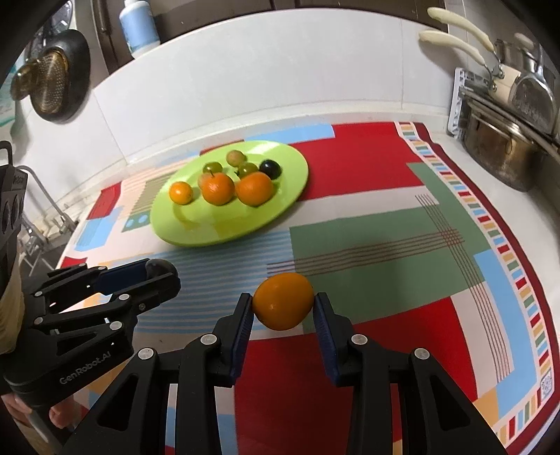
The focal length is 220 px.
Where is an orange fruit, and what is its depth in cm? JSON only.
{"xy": [283, 305], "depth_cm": 10.5}
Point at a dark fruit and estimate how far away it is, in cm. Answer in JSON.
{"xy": [159, 267], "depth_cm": 13.8}
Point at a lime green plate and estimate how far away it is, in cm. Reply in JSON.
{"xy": [210, 235], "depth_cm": 20.6}
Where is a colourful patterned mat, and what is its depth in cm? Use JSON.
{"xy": [385, 245], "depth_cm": 18.5}
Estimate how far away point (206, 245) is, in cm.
19.6
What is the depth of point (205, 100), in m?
0.30
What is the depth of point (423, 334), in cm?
12.8
